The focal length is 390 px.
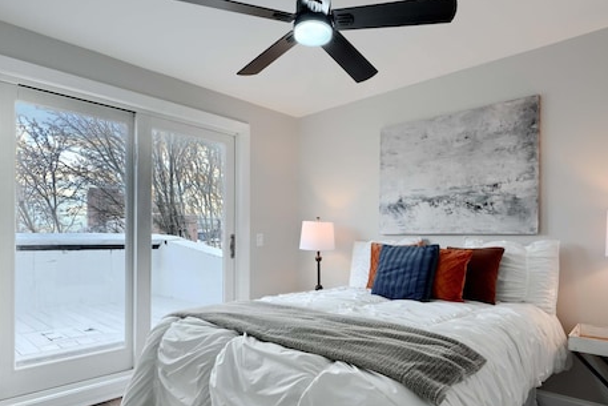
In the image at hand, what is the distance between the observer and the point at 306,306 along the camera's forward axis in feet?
7.01

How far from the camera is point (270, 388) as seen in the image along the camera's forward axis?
1.29 meters

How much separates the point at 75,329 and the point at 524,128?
348 centimetres

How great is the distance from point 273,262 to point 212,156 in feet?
3.94

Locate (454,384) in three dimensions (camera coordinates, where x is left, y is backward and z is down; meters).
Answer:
(-0.49, -1.21, 0.59)

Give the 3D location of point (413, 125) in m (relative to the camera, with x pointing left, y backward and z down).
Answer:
(-0.91, -3.31, -0.63)

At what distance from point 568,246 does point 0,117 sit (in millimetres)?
3705

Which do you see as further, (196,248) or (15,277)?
(196,248)

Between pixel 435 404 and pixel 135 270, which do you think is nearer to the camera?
pixel 435 404

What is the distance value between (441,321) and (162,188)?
2.43 m

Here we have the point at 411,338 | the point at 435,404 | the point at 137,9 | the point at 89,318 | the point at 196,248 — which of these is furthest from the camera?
the point at 196,248

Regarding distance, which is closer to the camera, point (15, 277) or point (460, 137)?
point (15, 277)

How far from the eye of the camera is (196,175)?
3.55 m

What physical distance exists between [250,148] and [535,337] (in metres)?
2.85

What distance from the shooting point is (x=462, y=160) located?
299 cm

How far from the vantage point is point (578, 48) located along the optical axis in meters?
2.57

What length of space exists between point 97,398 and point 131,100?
219 centimetres

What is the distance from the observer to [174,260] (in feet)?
11.0

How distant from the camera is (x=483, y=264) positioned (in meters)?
2.43

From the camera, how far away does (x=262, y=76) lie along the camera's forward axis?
129 inches

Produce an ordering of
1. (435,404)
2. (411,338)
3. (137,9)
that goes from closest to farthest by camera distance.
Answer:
(435,404) → (411,338) → (137,9)

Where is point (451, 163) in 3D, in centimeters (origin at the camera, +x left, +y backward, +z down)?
(-115, -305, -30)

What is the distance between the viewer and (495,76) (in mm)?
2907
